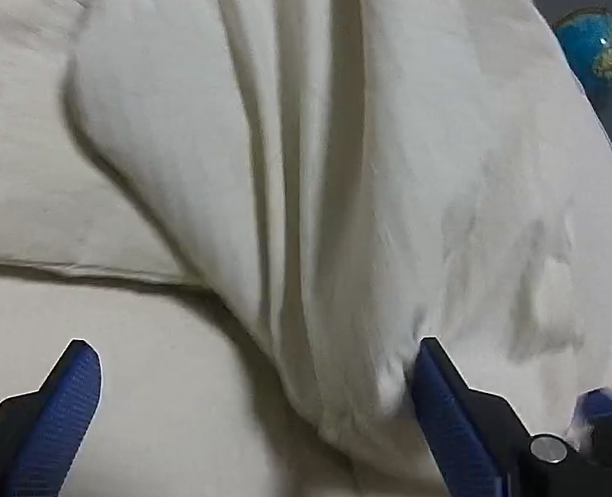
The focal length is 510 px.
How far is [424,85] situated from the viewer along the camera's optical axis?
0.425 feet

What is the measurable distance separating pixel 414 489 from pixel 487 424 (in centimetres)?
8.7

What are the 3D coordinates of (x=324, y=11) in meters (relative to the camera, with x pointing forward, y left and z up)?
(0.136, -0.007, 0.069)

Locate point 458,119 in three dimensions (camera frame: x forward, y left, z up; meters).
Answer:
(0.135, -0.044, 0.036)

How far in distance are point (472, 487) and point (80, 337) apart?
10.2cm

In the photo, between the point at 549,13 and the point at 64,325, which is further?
the point at 549,13

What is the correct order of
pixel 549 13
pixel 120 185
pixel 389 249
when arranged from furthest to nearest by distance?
pixel 549 13 → pixel 120 185 → pixel 389 249

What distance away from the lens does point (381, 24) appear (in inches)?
4.98

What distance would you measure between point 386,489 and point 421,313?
0.071 metres

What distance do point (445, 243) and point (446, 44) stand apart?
6.0cm

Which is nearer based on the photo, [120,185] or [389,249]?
[389,249]

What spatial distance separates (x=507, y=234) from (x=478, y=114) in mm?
36

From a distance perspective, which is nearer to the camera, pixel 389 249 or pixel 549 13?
pixel 389 249

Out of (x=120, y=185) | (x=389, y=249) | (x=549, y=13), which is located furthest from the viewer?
(x=549, y=13)

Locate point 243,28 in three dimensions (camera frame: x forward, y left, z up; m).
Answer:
(0.135, 0.017, 0.063)

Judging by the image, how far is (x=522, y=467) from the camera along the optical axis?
0.245ft

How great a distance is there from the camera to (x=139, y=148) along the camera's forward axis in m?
0.132

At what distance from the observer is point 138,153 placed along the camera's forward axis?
132mm

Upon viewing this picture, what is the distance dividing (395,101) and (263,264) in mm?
57

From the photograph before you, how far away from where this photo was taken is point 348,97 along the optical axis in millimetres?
133

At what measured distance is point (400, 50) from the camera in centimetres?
12.7

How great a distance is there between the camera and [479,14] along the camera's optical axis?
15.4cm

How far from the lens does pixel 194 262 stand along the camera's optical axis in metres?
0.142
